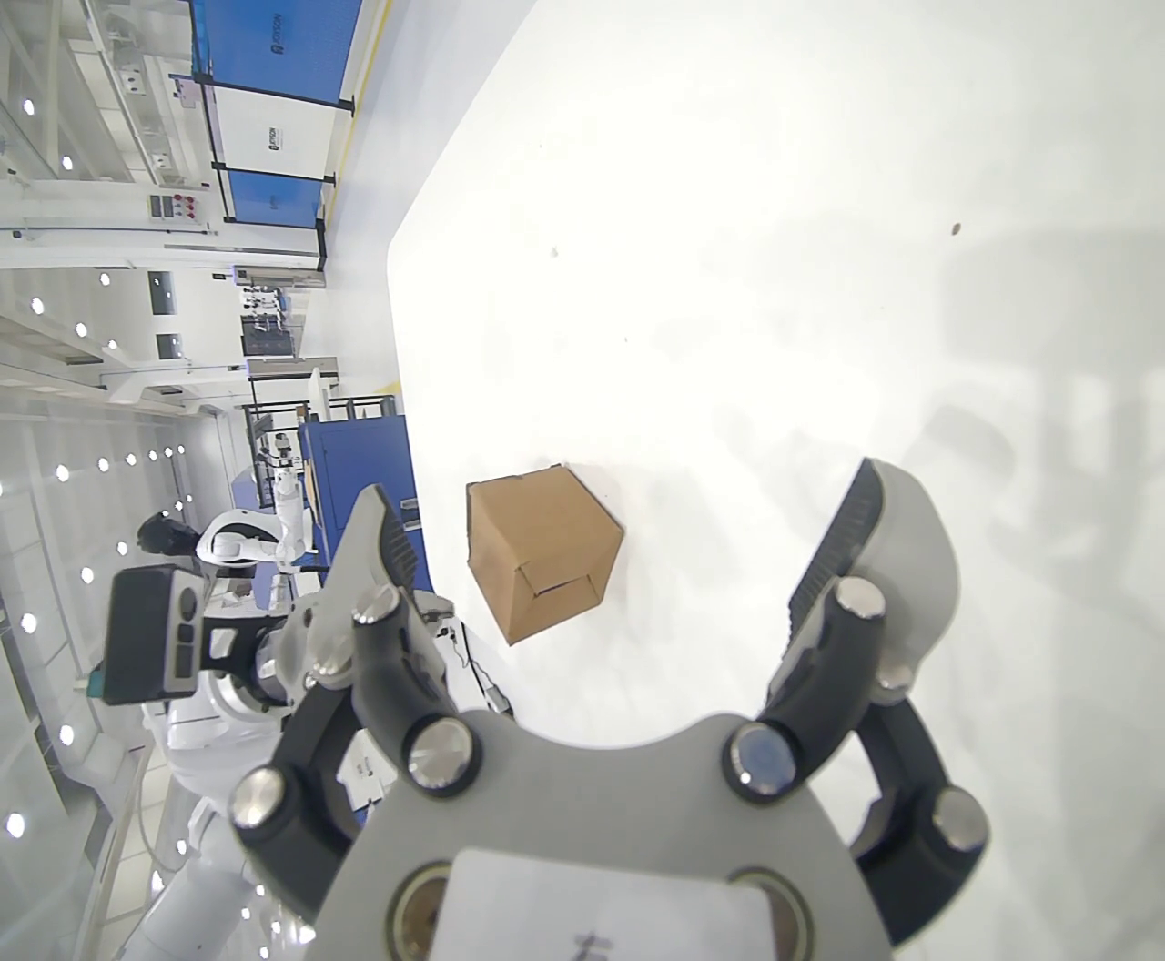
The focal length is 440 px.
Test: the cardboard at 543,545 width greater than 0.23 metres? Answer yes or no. No.
